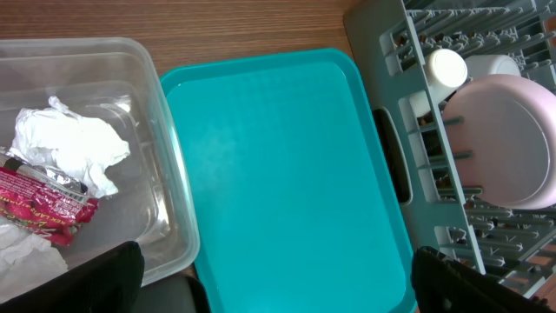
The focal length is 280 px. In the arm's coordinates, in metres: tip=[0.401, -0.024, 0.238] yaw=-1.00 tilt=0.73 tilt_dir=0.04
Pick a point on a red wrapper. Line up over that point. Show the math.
Red wrapper: at (41, 207)
Spot straight below the gripper: (203, 225)
Gap right in the picture ≈ -0.121 m
Gap up in the picture ≈ 0.013 m
Picture right, in the arm's axes = (cos(yaw), sin(yaw)) = (cos(-1.00), sin(-1.00)) = (0.540, -0.841)
Picture up, in the arm's axes = (-sin(yaw), cos(yaw)) = (0.841, 0.540)
Move = gap right × picture right + gap up × picture up = -0.121 × (0.540, -0.841) + 0.013 × (0.841, 0.540) = (-0.054, 0.109) m
Goal = tip + move = (0.401, -0.024) + (-0.054, 0.109) = (0.347, 0.085) m
Length of the move = √((-0.054)² + 0.109²) = 0.122 m
Lined up to begin with (within 0.02 m)? 0.122 ≥ 0.02, so no
